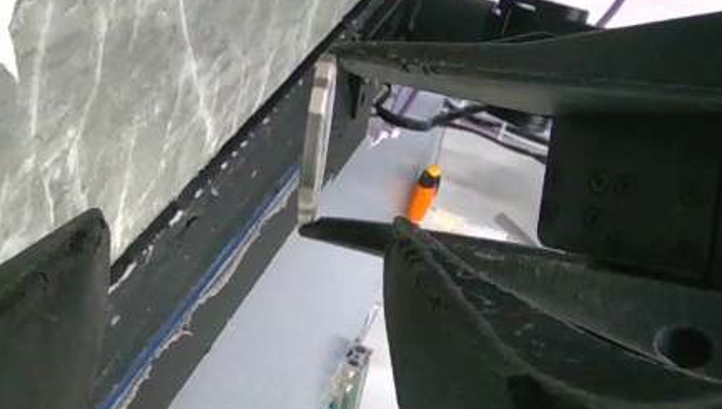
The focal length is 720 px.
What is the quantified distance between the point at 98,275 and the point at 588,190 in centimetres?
13.2

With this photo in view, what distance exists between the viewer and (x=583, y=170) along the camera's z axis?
204mm

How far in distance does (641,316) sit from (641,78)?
48mm

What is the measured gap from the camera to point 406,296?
4.68 inches

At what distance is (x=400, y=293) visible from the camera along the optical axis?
12.5cm

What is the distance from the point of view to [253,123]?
36.5cm

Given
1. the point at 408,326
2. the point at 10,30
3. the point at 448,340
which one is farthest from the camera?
the point at 10,30

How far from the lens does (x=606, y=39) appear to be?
0.508 feet

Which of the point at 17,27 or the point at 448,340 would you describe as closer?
the point at 448,340

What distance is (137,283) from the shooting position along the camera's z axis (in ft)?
0.986

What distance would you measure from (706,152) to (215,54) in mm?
191

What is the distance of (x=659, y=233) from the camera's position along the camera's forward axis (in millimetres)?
184

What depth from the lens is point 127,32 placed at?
22.9cm

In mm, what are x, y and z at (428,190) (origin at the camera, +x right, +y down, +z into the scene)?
(82, -20, 921)

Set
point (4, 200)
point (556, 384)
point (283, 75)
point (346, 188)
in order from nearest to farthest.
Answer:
point (556, 384) → point (4, 200) → point (283, 75) → point (346, 188)

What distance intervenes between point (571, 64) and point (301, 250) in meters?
0.379

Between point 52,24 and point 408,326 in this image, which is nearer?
point 408,326

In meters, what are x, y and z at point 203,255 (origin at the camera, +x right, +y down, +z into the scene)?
(-0.079, 0.025, 0.357)

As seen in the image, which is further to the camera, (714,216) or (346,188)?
(346,188)

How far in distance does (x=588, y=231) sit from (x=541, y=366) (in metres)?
0.130

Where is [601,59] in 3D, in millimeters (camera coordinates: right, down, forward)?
(50, -31, 154)

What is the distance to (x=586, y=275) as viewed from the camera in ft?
0.507

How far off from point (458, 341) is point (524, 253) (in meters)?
0.073
